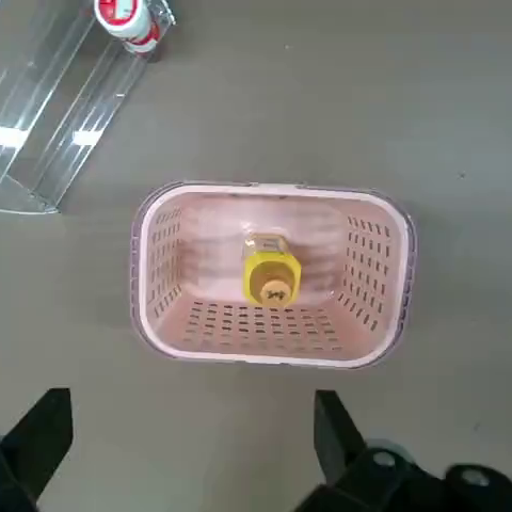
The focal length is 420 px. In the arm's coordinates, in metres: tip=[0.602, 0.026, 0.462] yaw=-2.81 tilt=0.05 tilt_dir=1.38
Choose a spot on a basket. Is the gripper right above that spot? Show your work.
Basket: at (154, 320)
Where the gripper would land: (224, 243)
Offset right in the image ≈ -0.077 m
Offset up in the image ≈ -0.071 m
Image right, in the arm's axes = (cos(yaw), sin(yaw)) = (cos(-2.81), sin(-2.81)) = (-0.946, -0.326)
Image up, in the arm's axes = (-sin(yaw), cos(yaw)) = (0.326, -0.946)
Move = offset right × image right + offset up × image up = -0.077 × (-0.946, -0.326) + (-0.071) × (0.326, -0.946) = (0.050, 0.092) m
New position = tip + move = (0.602, 0.026) + (0.050, 0.092) = (0.652, 0.118) m
Length of the move = √(0.050² + 0.092²) = 0.105 m
Lined up (within 0.02 m)? 0.105 ≥ 0.02, so no
